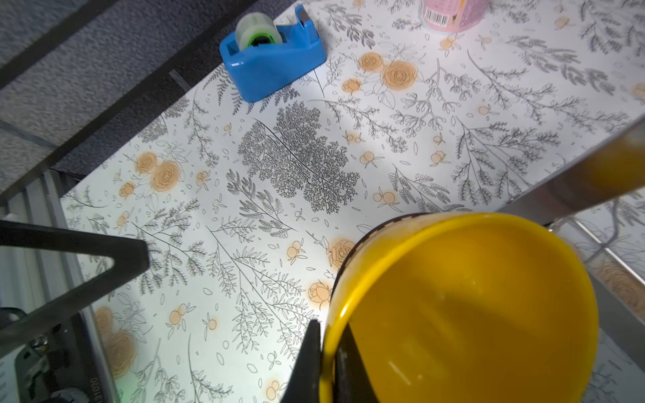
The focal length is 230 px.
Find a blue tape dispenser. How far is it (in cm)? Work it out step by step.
Pixel: (269, 53)
Edges: (228, 71), (313, 24)
Span in pixels = sqrt((313 - 228)**2 + (71 - 24)**2) = 97 px
True span ~ 10.9 cm
Distance from the camera = focal length * true span / span in pixels = 230 * 10.9 / 97 = 25.8 cm
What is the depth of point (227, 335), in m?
0.209
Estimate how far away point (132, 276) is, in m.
0.116
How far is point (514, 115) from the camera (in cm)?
22.3
